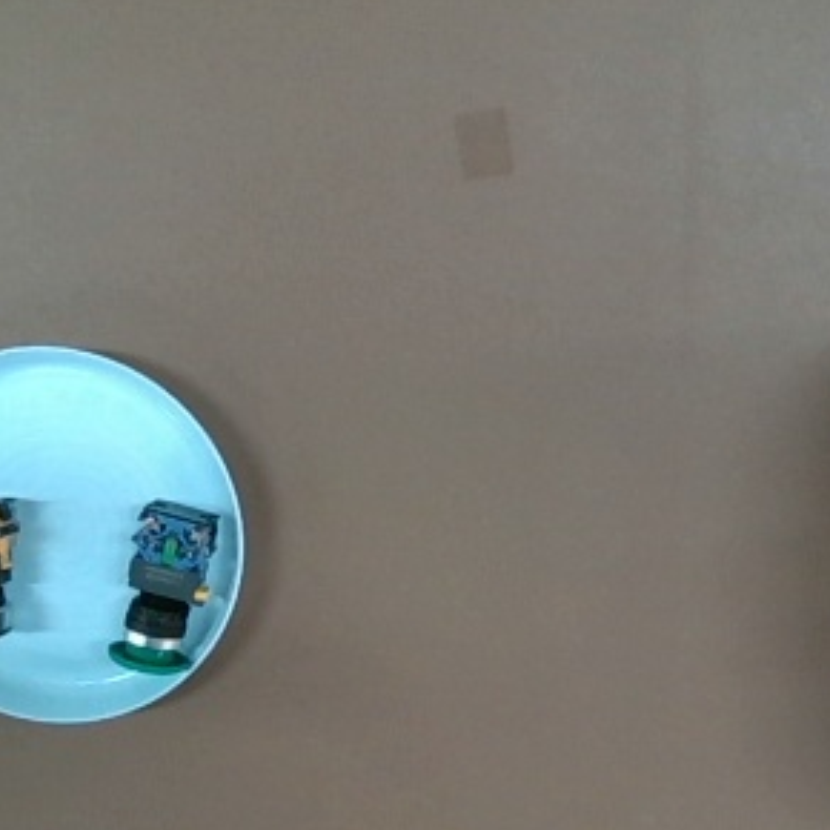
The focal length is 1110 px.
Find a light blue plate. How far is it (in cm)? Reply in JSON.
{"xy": [55, 430], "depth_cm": 53.7}
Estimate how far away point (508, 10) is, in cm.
50.0
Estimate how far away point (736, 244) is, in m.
0.515
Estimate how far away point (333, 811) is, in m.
0.570
